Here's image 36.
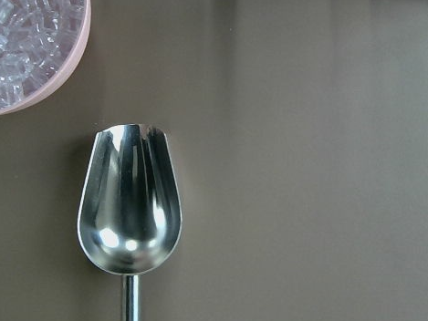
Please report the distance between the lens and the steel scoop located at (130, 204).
~40.6 cm
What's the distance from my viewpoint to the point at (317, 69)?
~44.1 cm
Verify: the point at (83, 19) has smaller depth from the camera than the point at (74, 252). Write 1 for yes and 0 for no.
1
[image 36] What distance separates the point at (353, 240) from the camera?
~43.8 cm
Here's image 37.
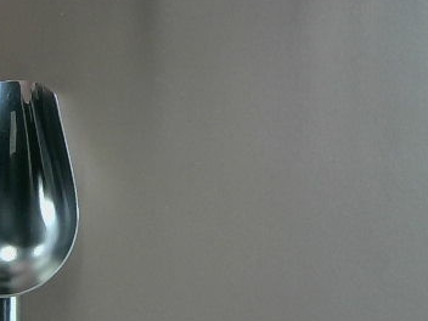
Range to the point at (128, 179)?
~40.7 cm
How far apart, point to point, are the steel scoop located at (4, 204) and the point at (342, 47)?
~26.7 cm
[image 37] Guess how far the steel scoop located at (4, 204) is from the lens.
~37.1 cm
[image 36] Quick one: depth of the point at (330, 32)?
~44.3 cm
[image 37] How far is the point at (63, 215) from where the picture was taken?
~37.1 cm
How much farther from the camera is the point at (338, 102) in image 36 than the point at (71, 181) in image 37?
7.0 cm
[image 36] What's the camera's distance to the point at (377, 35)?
~44.4 cm
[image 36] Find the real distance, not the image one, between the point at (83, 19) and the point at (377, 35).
~29.7 cm
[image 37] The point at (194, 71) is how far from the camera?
~41.0 cm
